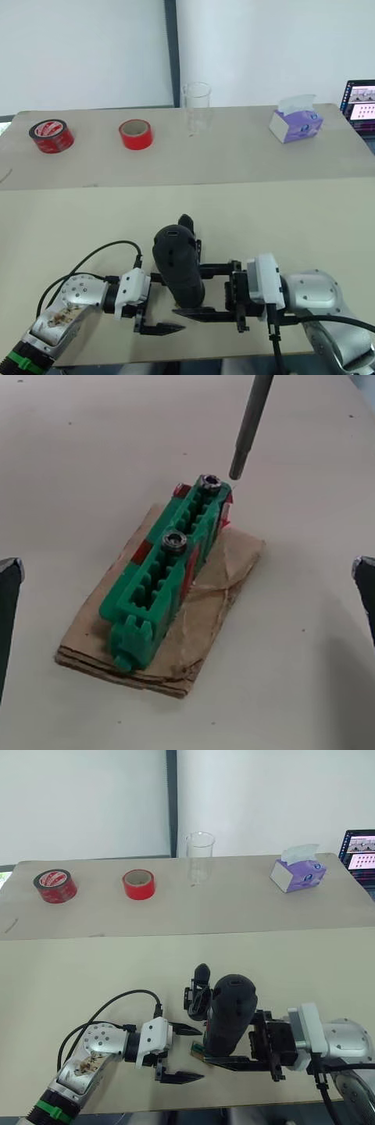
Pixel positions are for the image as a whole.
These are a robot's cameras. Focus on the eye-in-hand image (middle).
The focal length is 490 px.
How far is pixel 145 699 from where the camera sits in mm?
97

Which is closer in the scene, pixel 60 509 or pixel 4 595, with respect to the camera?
pixel 4 595

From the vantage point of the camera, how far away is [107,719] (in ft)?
0.31

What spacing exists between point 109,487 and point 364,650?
0.255ft

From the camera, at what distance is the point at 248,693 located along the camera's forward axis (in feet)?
0.33

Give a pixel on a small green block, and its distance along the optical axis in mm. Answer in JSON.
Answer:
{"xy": [163, 564], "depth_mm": 103}

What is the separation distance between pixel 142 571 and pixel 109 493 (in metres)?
0.05

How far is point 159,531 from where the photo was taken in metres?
0.11

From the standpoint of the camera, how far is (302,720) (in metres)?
0.10

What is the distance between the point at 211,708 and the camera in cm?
9.7

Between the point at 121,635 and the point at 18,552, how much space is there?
0.04 metres

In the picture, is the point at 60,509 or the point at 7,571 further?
the point at 60,509

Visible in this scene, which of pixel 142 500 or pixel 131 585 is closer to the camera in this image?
pixel 131 585

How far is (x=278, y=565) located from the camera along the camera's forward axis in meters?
0.12

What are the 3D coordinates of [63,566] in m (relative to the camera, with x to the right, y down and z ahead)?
(-0.030, 0.001, 0.117)

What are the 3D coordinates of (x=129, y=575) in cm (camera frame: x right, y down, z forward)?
(-1.2, 0.3, 10.1)

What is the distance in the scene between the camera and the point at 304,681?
0.337 feet
